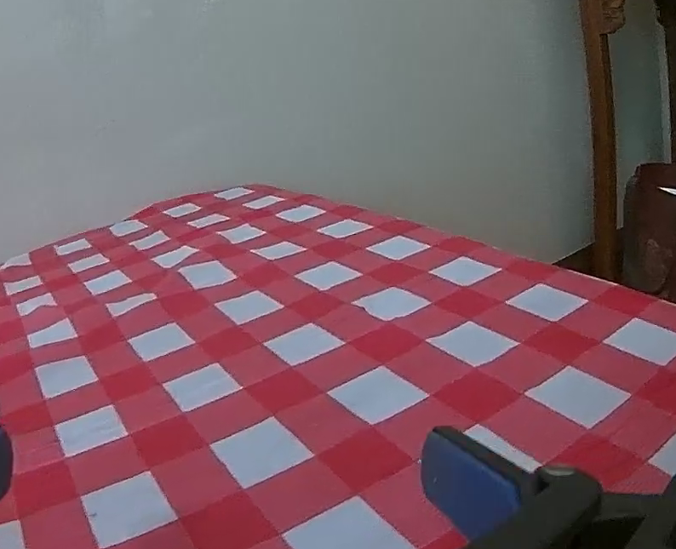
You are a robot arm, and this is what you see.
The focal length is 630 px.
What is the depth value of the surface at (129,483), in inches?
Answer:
9.1
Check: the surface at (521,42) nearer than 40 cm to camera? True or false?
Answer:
False
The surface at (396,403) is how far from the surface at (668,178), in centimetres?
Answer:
75.9
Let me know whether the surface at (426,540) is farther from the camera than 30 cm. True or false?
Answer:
False
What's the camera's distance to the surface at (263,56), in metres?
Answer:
0.649
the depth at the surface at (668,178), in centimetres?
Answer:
82.9
